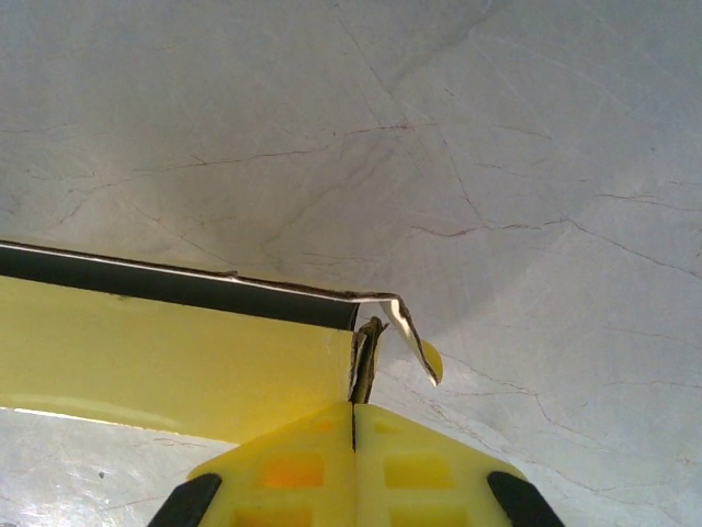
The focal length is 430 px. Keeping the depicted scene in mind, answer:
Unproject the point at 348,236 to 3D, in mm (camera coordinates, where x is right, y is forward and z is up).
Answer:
(1, 205, 13)

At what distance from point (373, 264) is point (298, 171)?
0.183 feet

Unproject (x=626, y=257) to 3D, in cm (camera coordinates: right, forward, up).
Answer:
(12.4, 18.9, 0.3)

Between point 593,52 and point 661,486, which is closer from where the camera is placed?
point 593,52

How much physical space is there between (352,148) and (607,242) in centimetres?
12.0

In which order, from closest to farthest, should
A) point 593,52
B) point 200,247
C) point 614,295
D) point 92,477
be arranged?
point 593,52, point 614,295, point 200,247, point 92,477

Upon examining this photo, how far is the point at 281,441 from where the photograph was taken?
74 millimetres

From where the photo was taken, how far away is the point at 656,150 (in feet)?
0.580

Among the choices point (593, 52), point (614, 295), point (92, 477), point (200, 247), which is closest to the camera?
point (593, 52)

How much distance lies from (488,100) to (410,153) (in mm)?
39

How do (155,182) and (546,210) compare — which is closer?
(546,210)

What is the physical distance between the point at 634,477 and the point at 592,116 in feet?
0.577

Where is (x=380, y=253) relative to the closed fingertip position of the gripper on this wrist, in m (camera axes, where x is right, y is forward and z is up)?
(0.015, 0.112, 0.041)

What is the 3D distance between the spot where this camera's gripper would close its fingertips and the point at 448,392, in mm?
137

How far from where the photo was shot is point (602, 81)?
17.3 centimetres

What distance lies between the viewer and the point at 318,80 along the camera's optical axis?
0.190m

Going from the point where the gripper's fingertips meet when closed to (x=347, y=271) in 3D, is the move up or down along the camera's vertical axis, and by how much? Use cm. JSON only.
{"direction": "up", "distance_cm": 3.2}

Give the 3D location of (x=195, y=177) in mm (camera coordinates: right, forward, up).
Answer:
(-73, 209, 43)

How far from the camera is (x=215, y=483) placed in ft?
0.202

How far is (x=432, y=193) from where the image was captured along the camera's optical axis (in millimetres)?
194

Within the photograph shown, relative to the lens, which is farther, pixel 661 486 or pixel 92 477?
pixel 92 477

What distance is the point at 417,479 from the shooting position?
72mm

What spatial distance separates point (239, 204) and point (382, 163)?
7.2 cm

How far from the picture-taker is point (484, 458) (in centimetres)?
6.7

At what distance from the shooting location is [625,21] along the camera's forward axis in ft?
0.549

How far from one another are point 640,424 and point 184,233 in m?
0.242

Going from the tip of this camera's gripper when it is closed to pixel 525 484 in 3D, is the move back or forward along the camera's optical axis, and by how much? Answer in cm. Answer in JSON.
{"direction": "back", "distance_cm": 3.3}
